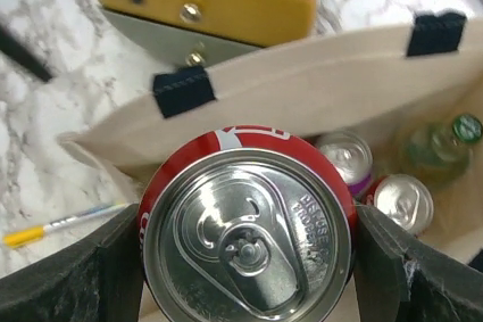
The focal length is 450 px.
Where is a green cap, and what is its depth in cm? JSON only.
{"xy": [466, 125], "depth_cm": 36.8}
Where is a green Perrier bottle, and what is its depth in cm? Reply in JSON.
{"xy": [435, 154], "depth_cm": 40.4}
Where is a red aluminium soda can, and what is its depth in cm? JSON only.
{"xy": [249, 212], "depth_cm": 11.7}
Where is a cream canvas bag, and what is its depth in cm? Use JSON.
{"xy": [367, 81], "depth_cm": 34.2}
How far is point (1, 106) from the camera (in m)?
0.526
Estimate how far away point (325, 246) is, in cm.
12.0
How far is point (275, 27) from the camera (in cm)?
43.2
